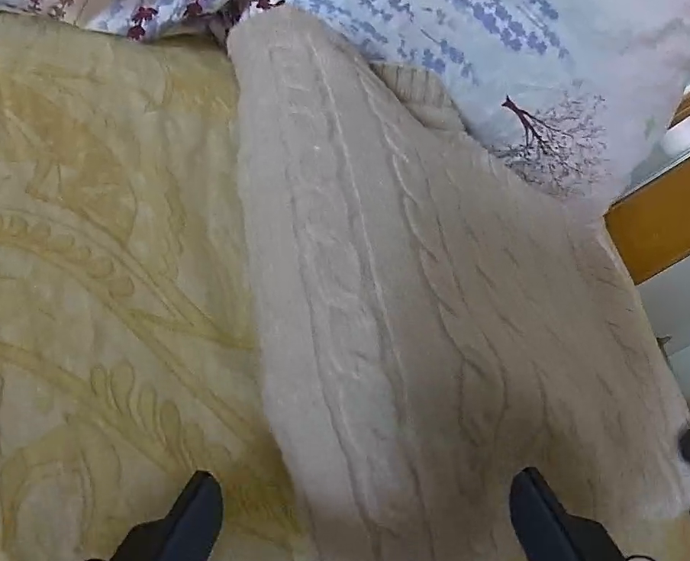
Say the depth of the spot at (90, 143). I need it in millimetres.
It's about 148 mm away.
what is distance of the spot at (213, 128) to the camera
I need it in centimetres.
19.0 cm.
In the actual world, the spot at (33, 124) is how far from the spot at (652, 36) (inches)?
About 15.5 in.
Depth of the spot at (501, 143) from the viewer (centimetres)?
I'd say 29.4 cm.
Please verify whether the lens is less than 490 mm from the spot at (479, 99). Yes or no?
Yes
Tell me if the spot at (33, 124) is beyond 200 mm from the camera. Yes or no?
No
